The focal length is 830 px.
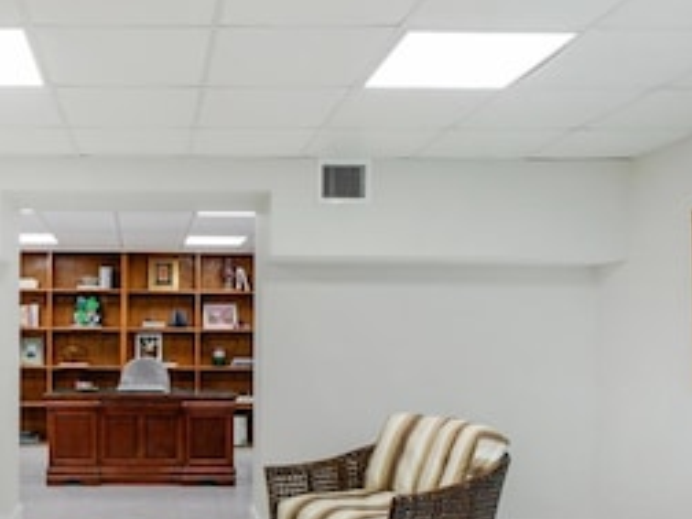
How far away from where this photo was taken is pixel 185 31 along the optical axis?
321cm

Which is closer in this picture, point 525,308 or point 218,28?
point 218,28

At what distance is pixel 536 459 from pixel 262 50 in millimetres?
3716

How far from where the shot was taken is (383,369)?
5.81m

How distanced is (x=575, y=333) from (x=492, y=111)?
214 centimetres

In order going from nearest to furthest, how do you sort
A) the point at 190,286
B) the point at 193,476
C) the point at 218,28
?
the point at 218,28 < the point at 193,476 < the point at 190,286

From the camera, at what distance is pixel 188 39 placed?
3.29 m

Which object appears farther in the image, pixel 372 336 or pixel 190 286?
pixel 190 286

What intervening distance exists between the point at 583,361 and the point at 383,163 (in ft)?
6.44

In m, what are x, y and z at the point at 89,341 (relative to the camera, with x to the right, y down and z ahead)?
(-3.27, 1.03, 10.19)

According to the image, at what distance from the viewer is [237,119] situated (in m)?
4.43

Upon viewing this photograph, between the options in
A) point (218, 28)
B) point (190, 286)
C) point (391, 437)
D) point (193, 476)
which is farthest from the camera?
point (190, 286)

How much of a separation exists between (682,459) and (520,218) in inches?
67.8

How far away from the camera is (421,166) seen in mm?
5676

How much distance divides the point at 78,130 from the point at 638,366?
3.76 metres

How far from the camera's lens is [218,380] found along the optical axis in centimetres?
1067

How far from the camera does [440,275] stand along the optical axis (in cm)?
599

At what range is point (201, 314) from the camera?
34.5ft

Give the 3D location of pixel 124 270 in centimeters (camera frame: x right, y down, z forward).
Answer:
(-278, 12, 1023)

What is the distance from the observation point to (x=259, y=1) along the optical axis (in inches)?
118

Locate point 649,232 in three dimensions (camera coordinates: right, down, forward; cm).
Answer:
(178, -13, 576)

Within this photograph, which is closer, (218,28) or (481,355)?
(218,28)

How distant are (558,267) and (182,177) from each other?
8.69 feet
